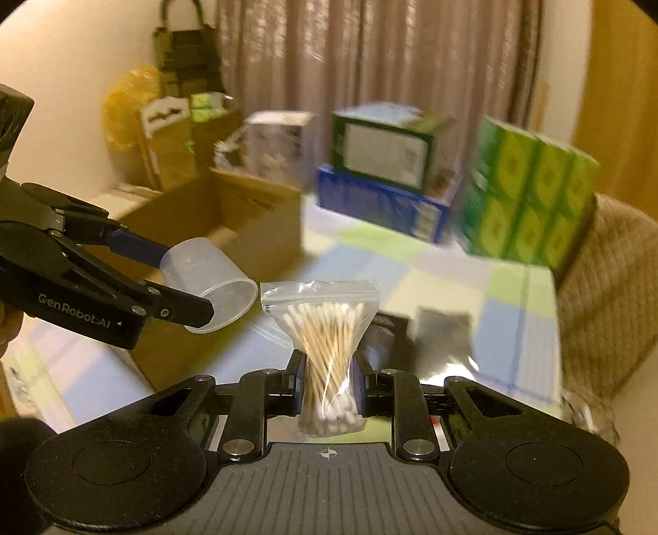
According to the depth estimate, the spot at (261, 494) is 4.4 centimeters from the camera.
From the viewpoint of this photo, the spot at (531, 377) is 35.8 centimeters away.
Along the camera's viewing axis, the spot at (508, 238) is 52.8 centimeters out.
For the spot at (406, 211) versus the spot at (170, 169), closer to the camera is the spot at (406, 211).
